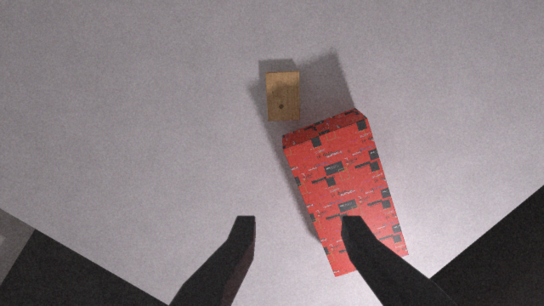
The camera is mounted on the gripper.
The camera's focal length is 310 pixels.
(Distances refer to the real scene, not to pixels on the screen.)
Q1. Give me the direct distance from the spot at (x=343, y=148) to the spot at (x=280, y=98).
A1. 11 cm

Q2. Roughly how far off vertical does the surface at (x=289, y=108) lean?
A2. 90 deg

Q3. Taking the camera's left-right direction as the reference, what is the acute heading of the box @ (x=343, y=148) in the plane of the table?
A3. 68 deg

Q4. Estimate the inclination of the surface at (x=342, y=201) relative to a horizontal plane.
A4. 0 deg

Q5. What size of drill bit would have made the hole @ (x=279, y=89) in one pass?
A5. 2 cm

